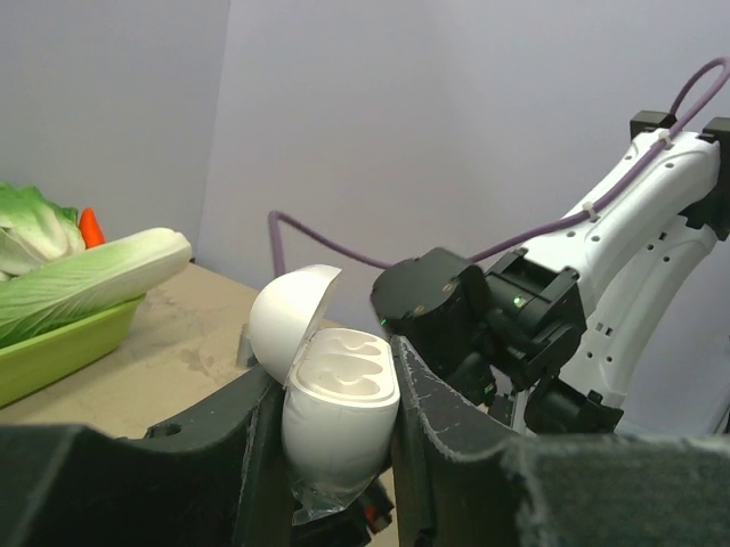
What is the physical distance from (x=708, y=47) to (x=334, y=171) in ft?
1.94

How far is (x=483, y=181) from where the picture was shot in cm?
74.3

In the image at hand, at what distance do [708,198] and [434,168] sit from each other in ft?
1.46

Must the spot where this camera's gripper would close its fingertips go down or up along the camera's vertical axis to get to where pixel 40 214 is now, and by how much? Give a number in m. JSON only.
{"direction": "up", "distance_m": 0.104}

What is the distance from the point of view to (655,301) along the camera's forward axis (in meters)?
0.42

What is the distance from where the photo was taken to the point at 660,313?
0.43 metres

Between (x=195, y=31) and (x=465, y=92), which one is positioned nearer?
(x=465, y=92)

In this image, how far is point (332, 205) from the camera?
85.6cm

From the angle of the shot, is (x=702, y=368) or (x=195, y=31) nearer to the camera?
(x=702, y=368)

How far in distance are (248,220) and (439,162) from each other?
423 mm

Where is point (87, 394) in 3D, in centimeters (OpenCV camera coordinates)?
(-31.5, 13.0, 48.6)

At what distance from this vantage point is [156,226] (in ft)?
2.88

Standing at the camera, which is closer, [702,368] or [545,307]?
[545,307]

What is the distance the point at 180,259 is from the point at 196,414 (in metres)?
0.55

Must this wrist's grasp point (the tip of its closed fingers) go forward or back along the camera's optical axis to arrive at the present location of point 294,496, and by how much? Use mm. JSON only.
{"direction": "back", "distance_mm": 42}

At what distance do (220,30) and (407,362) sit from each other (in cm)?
95.1

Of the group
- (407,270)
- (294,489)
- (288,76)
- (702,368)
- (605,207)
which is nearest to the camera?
(294,489)

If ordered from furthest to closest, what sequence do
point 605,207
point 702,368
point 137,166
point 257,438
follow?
point 137,166
point 702,368
point 605,207
point 257,438

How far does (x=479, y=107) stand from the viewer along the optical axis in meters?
0.72

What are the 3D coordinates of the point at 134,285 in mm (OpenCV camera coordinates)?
(-288, 10, 533)

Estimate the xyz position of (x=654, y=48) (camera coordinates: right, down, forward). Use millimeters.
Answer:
(398, -323, 620)

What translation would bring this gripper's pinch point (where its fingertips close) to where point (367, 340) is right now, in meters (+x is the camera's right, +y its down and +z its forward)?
(0.007, -0.007, -0.023)

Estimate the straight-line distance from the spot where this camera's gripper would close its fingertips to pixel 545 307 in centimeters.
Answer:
19.7

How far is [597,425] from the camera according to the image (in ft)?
1.41

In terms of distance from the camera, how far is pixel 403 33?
746mm

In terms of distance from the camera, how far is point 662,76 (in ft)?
2.04

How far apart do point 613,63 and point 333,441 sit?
74.6 cm
